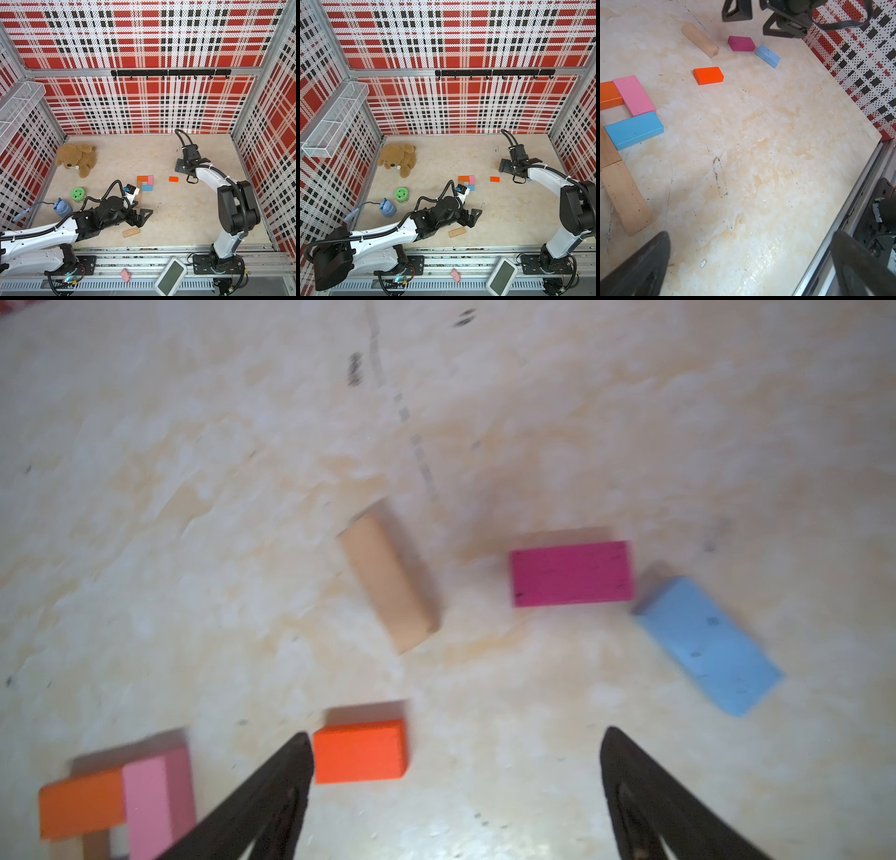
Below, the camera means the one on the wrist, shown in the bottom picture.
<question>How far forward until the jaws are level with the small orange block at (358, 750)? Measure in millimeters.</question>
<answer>49 millimeters</answer>
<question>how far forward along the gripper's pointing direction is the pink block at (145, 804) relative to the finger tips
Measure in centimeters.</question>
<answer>4 centimeters</answer>
